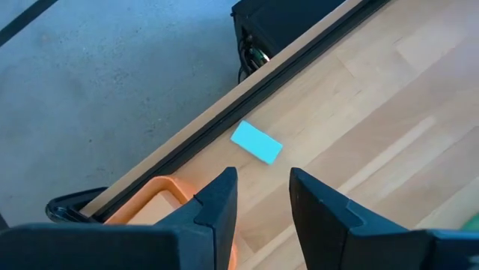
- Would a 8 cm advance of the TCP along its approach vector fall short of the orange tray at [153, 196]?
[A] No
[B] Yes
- [B]
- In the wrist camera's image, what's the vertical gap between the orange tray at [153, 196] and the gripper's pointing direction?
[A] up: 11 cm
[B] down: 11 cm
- [B]
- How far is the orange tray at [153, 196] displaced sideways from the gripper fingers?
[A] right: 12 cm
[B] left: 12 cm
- [B]
